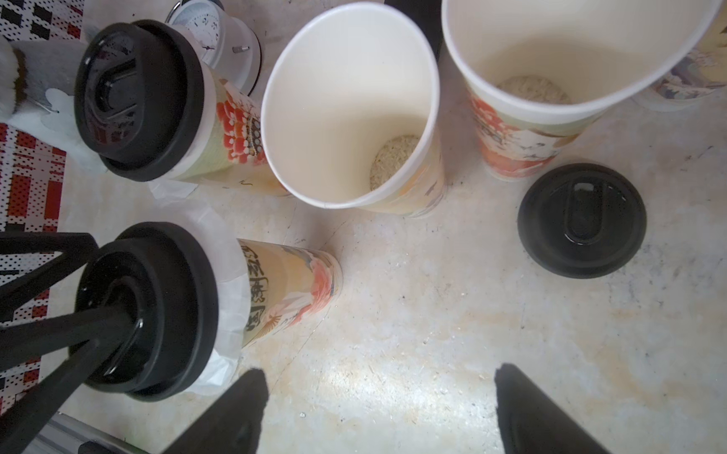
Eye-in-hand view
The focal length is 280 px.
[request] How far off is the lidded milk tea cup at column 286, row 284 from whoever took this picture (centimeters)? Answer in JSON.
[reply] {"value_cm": 21.3}
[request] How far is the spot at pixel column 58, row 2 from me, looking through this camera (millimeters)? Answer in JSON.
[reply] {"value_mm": 555}
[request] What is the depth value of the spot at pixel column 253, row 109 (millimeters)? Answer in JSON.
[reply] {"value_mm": 229}
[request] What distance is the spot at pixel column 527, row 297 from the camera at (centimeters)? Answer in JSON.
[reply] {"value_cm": 24.2}
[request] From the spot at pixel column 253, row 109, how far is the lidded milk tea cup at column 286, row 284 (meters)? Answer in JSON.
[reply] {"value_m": 0.132}
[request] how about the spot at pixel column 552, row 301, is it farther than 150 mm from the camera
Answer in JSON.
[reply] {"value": true}
